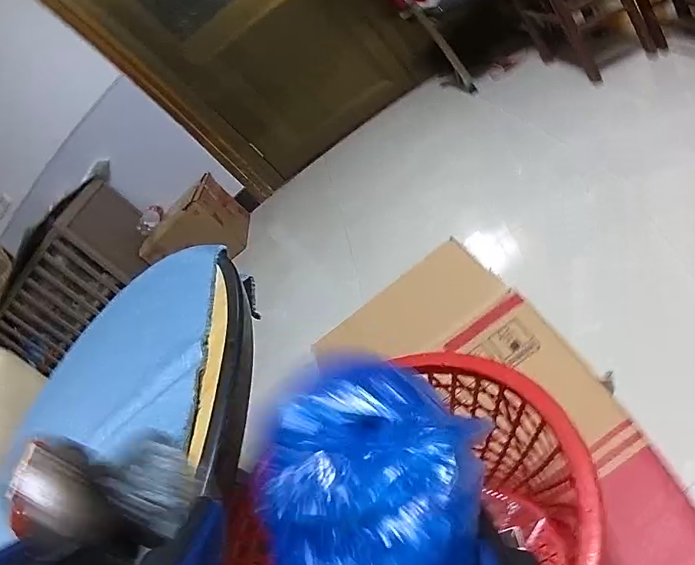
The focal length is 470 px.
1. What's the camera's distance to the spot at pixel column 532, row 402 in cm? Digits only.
21.9
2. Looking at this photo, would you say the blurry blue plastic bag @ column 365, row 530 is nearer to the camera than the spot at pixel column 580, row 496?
yes
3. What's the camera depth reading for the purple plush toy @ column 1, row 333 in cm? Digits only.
not in frame
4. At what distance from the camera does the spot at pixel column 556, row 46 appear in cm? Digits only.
176.8
